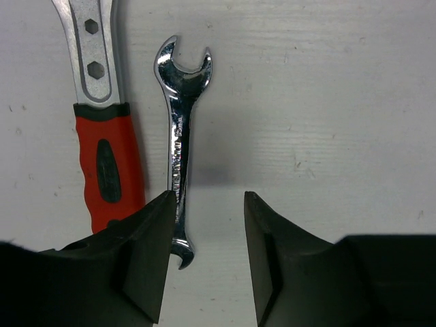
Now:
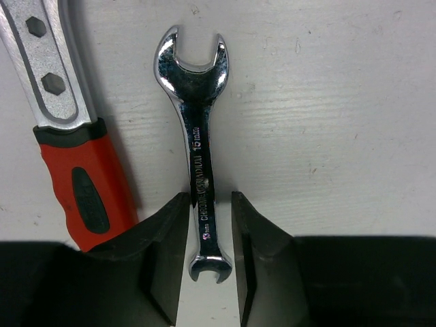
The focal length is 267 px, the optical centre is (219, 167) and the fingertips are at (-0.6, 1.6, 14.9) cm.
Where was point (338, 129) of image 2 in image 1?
[318, 129]
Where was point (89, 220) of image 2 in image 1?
[105, 189]
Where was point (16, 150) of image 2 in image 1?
[54, 125]
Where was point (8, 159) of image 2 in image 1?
[46, 132]
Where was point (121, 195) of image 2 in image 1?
[134, 169]
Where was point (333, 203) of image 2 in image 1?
[315, 197]
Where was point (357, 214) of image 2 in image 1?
[337, 209]
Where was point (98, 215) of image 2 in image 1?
[113, 185]
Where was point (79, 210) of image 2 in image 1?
[98, 179]
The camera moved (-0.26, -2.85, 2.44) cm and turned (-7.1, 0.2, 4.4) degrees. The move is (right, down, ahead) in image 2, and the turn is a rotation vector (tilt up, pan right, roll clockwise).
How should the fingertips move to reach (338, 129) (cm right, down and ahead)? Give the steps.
Same point in image 1: (318, 129)
Lens distortion: small
Corrected for the turn = (318, 129) rotated by (7.1, -0.2, -4.4) degrees = (315, 87)
Disparity in y = 87 - 129 = -42 px
Pixels from centre = 87 - 167 = -80 px
Depth = (focal length × move down - pixels from centre × move ahead) / disparity = (267 × (-2.85) - (-80) × 2.44) / (-42) = (-760.95 - (-195.2)) / (-42) = -565.75 / (-42) = 13.5 cm
Right of the camera = (x - centre x) × depth / focal length = (338 - 219) × 13.5 / 267 = 6.0 cm
Down from the camera = (y - centre y) × depth / focal length = (129 - 167) × 13.5 / 267 = -1.9 cm
From the fingertips = (right, down, depth) - fingertips = (6.0, -1.9, 13.5) - (-0.6, 1.6, 14.9) = (6.6, -3.5, -1.4) cm
Would closing now pinch that exact spot? no
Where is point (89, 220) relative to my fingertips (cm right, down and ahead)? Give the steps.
Same point in image 1: (105, 189)
Lens distortion: small
Corrected for the turn = (105, 189) rotated by (7.1, -0.2, -4.4) degrees = (105, 165)
Disparity in y = 165 - 220 = -55 px
Pixels from centre = 165 - 167 = -2 px
Depth = (focal length × move down - pixels from centre × move ahead) / disparity = (267 × (-2.85) - (-2) × 2.44) / (-55) = (-760.95 - (-4.88)) / (-55) = -756.07 / (-55) = 13.7 cm
Right of the camera = (x - centre x) × depth / focal length = (89 - 219) × 13.7 / 267 = -6.7 cm
Down from the camera = (y - centre y) × depth / focal length = (220 - 167) × 13.7 / 267 = 2.7 cm
From the fingertips = (right, down, depth) - fingertips = (-6.7, 2.7, 13.7) - (-0.6, 1.6, 14.9) = (-6.1, 1.1, -1.2) cm
Would closing now pinch that exact spot? no
